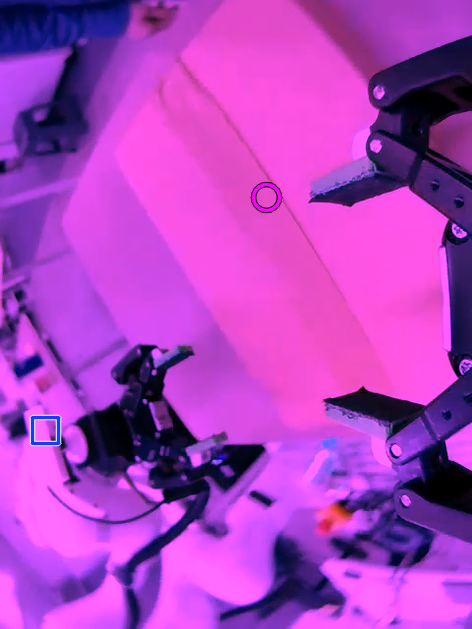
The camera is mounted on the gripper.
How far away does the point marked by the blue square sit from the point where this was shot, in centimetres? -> Around 30.9cm.
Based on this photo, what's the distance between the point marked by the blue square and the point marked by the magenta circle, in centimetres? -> Around 30.2cm.
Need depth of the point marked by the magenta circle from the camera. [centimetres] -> Around 26.1cm.
